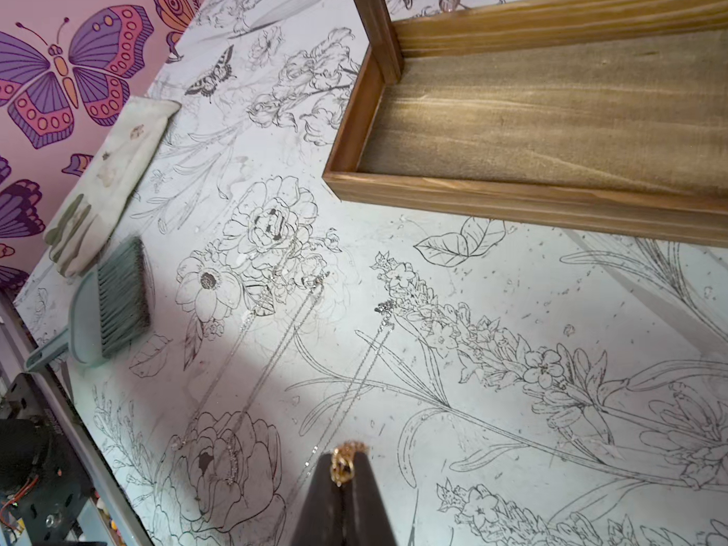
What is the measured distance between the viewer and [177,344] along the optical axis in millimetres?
335

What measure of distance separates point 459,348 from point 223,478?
0.207m

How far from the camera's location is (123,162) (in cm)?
45.5

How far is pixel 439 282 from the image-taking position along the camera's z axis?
0.261 meters

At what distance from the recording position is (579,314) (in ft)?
0.735

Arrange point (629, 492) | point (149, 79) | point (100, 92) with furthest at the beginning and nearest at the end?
point (149, 79) → point (100, 92) → point (629, 492)

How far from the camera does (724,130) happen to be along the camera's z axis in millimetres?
226

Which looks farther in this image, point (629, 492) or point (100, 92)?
point (100, 92)

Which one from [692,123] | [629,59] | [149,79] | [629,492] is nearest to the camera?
[629,492]

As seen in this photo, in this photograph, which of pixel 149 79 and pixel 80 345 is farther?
pixel 149 79

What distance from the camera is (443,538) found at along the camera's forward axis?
210 millimetres

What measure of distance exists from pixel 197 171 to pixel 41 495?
345 millimetres

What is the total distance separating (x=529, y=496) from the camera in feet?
0.667

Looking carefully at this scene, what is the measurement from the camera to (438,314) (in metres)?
0.254

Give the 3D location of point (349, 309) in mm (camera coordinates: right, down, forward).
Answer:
(-12, 27, 280)

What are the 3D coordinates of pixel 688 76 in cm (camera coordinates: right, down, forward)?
(21.0, -11.9, 24.3)

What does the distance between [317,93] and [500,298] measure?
275mm

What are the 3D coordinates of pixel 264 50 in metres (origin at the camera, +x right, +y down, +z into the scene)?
(-0.128, -0.263, 0.438)

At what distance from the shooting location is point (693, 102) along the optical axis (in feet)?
0.778

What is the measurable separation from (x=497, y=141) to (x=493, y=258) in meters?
0.089

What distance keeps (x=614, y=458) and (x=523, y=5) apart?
0.284m

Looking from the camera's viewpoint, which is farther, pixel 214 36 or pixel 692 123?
pixel 214 36

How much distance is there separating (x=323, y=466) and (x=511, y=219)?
0.710 feet
